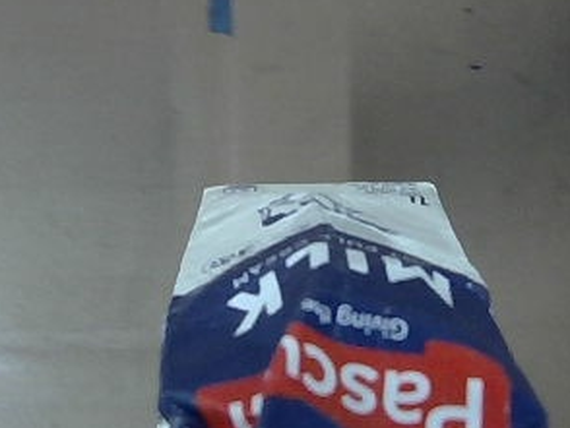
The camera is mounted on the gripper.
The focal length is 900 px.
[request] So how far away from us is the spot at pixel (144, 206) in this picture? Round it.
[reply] 39 cm
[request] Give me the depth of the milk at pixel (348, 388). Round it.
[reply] 13 cm
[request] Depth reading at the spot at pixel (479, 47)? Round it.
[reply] 38 cm
